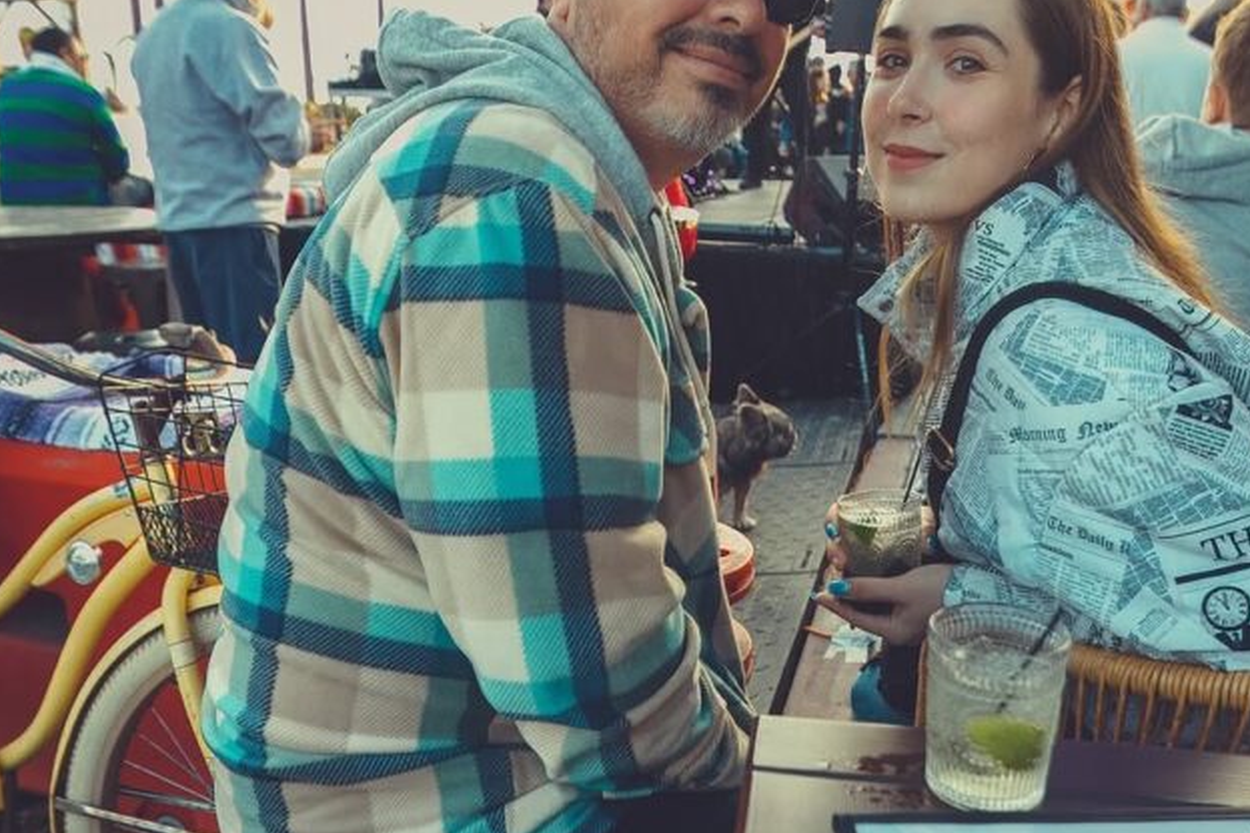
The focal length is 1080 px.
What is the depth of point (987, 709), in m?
1.086
